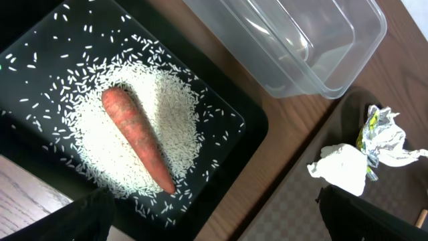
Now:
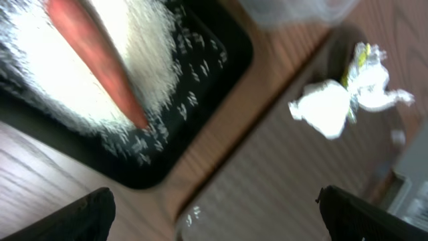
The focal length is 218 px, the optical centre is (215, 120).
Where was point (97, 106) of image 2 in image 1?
[133, 175]
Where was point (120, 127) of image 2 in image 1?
[151, 193]
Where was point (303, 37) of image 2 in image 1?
[314, 102]
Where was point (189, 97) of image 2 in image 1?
[213, 164]
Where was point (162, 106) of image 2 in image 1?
[188, 172]
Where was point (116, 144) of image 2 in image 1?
[146, 209]
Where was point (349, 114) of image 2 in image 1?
[369, 173]
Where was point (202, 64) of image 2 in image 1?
[224, 135]
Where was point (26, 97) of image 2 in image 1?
[79, 169]
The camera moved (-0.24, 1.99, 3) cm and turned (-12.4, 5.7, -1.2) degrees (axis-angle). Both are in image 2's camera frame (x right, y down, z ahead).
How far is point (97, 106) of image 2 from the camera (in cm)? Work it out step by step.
Match in image 1: (133, 175)
Lens distortion: small
Corrected for the turn = (133, 175) rotated by (12.4, -5.7, 1.2) degrees = (109, 126)
Shift in y = 126 - 106 = 20 px
Pixels from centre = 126 - 120 = 6 px
Depth = (focal length · move down - pixels from centre · move ahead) / shift = (218 · 1.99 - 6 · 3) / 20 = (433.82 - 18) / 20 = 415.82 / 20 = 20.8 cm
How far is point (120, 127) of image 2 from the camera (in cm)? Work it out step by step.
Match in image 1: (151, 193)
Lens distortion: small
Corrected for the turn = (151, 193) rotated by (12.4, -5.7, 1.2) degrees = (129, 143)
Shift in y = 143 - 127 = 16 px
Pixels from centre = 143 - 120 = 23 px
Depth = (focal length · move down - pixels from centre · move ahead) / shift = (218 · 1.99 - 23 · 3) / 16 = (433.82 - 69) / 16 = 364.82 / 16 = 22.8 cm
